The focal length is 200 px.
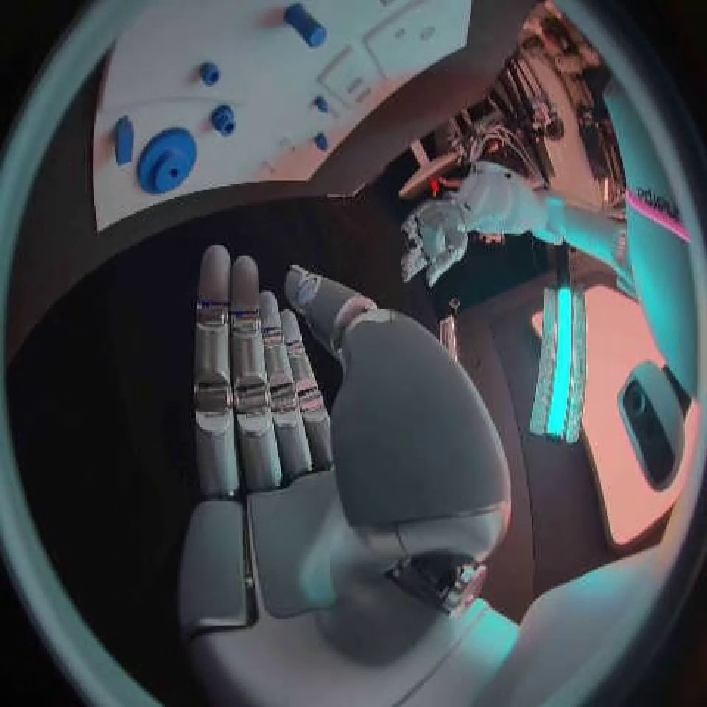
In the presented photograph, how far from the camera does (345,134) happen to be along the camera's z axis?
0.970ft

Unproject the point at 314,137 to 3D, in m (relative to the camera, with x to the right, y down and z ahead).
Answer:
(-0.056, -0.288, 0.255)

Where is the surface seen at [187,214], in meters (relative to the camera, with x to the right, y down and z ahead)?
(-0.226, -0.157, 0.199)

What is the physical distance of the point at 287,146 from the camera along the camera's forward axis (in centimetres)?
23.4

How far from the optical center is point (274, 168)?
26.3cm

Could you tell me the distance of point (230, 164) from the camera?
184 mm

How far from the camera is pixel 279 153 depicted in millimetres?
236

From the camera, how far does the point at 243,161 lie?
199 mm

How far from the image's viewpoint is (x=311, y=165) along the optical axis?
33.3cm

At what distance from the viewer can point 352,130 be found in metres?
0.295

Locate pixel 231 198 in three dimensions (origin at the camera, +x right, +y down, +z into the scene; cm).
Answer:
(-18.9, -20.3, 25.4)

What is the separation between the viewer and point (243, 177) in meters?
0.227
